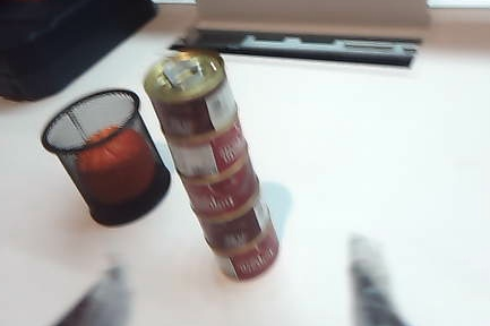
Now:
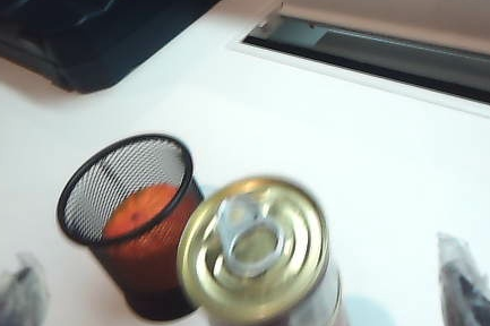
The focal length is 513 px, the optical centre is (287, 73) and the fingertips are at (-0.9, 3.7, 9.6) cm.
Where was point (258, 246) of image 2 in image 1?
[187, 74]
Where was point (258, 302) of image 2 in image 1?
[188, 93]
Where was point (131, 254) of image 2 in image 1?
[100, 164]
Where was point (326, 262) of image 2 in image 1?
[225, 77]
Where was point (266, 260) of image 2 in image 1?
[192, 77]
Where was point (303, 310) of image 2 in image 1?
[214, 100]
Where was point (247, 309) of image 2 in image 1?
[182, 96]
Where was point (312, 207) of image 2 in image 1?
[216, 59]
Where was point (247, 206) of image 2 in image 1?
[180, 63]
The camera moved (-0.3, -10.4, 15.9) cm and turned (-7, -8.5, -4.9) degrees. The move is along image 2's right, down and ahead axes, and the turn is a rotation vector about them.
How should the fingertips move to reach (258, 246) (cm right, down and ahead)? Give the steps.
In image 1: (187, 74)
Lens distortion: small
Without the rotation = (187, 74) rotated by (7, 8.5, 4.9) degrees = (267, 6)
Disparity in y = 6 - 246 = -240 px
Pixels from centre = 6 - 73 = -67 px
Depth = (focal length * move down - pixels from centre * move ahead) / disparity = (513 * (-10.4) - (-67) * 15.9) / (-240) = (-5335.2 - (-1065.3)) / (-240) = -4269.9 / (-240) = 17.8 cm
Right of the camera = (x - centre x) * depth / focal length = (258 - 287) * 17.8 / 513 = -1.0 cm
Down from the camera = (y - centre y) * depth / focal length = (246 - 73) * 17.8 / 513 = 6.0 cm
Offset = (right, down, depth) - fingertips = (-1.0, 6.0, 17.8) - (-0.9, 3.7, 9.6) = (-0.1, 2.3, 8.2) cm
Is that point where the fingertips would close? no
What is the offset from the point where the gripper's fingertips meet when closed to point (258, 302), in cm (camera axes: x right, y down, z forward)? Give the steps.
In image 1: (188, 93)
Lens distortion: small
Without the rotation = (188, 93) rotated by (7, 8.5, 4.9) degrees = (266, 25)
Disparity in y = 25 - 302 = -277 px
Pixels from centre = 25 - 73 = -48 px
Depth = (focal length * move down - pixels from centre * move ahead) / disparity = (513 * (-10.4) - (-48) * 15.9) / (-277) = (-5335.2 - (-763.2)) / (-277) = -4572 / (-277) = 16.5 cm
Right of the camera = (x - centre x) * depth / focal length = (258 - 287) * 16.5 / 513 = -0.9 cm
Down from the camera = (y - centre y) * depth / focal length = (302 - 73) * 16.5 / 513 = 7.4 cm
Offset = (right, down, depth) - fingertips = (-0.9, 7.4, 16.5) - (-0.9, 3.7, 9.6) = (0.0, 3.7, 6.9) cm
Is that point where the fingertips would close? no
